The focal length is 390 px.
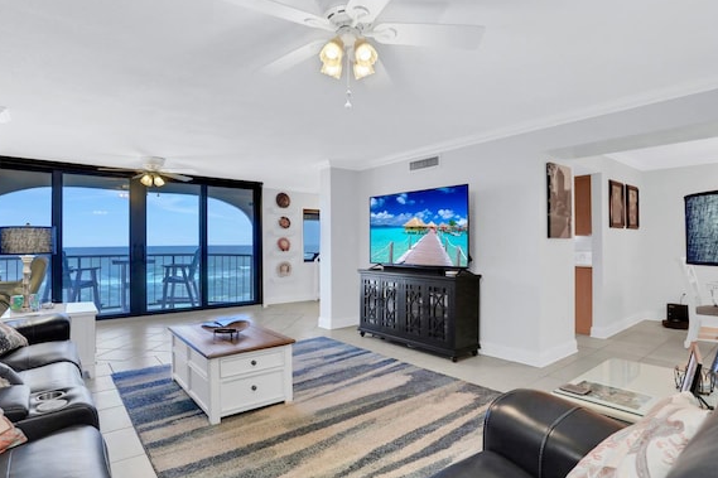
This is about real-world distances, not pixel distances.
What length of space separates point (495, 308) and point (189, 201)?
5.16 metres

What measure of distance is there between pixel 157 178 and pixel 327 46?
423 centimetres

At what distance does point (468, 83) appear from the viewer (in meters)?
2.73

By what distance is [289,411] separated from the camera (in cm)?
266

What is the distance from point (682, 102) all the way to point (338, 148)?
10.3ft

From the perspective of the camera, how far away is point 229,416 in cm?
258

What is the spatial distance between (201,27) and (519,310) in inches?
136

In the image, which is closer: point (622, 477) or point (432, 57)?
point (622, 477)

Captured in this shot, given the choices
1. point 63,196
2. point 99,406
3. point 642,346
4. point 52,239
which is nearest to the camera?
point 99,406

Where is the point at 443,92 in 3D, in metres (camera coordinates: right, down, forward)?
(0.63, -1.09, 2.90)

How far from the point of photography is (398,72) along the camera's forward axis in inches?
101

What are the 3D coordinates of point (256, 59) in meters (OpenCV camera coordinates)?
(-0.62, -1.10, 2.41)

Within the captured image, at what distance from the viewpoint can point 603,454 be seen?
3.04ft

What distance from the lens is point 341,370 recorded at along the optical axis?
3.52m

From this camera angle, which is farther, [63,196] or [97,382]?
[63,196]

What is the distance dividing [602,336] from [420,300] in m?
2.41

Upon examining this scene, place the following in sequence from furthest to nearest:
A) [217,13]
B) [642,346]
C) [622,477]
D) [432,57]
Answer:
1. [642,346]
2. [432,57]
3. [217,13]
4. [622,477]

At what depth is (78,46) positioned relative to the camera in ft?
7.31

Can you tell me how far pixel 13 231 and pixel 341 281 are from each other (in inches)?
136

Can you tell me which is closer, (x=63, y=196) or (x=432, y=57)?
(x=432, y=57)

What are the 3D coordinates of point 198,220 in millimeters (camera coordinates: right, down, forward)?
(-2718, -320, 6672)

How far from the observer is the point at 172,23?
2.00 meters

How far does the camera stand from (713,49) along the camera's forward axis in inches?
88.3
